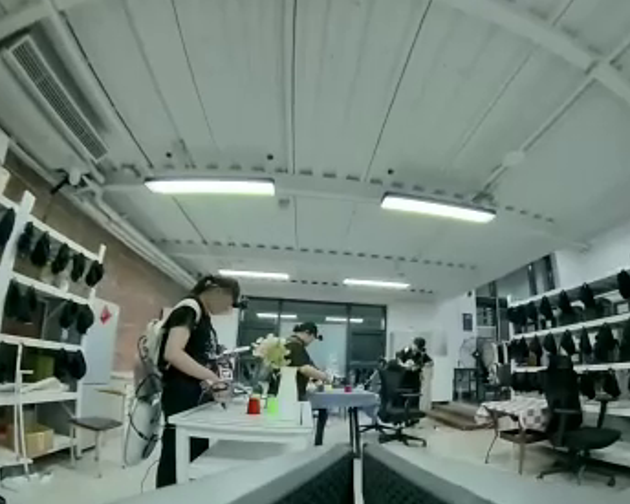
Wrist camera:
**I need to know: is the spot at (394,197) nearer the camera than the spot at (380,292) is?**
yes

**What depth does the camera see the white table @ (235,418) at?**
approximately 1.08 m

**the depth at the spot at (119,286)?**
approximately 3.76 m

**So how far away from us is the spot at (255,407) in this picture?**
approximately 1.18 m

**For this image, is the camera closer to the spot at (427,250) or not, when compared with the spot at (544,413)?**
no

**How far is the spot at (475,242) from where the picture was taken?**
approximately 3.94 m

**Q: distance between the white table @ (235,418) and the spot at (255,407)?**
approximately 0.13 m

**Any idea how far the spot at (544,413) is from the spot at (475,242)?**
approximately 2.79 m

